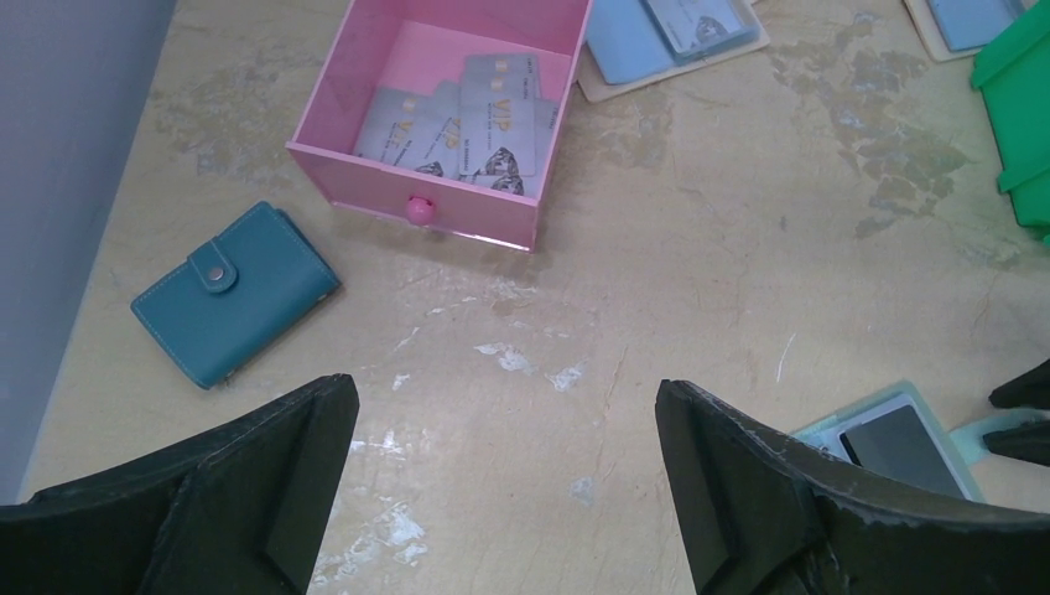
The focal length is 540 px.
Input: Is the pixel column number of the teal wallet higher than that of the image's centre column? Format: JSON
Output: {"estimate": "no"}
Input: Swinging the camera to the left, is the teal wallet lost from view later or earlier than the middle of the current shot? Format: JSON
Output: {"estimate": "later"}
